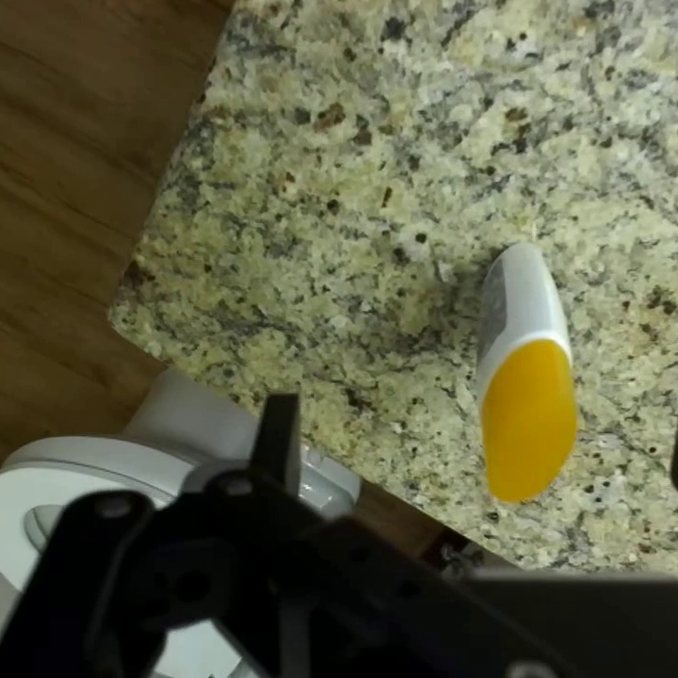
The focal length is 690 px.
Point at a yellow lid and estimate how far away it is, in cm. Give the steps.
Pixel: (530, 427)
Edge pixels: (523, 345), (535, 495)
Size in pixels = sqrt((535 - 523)^2 + (495 - 345)^2) = 150 px
Real size ≈ 4.0 cm
Depth = focal length * real size / size in pixels = 690 * 4.0 / 150 = 18.4 cm
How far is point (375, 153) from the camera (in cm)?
26.2
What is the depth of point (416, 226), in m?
0.273
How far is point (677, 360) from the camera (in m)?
0.282
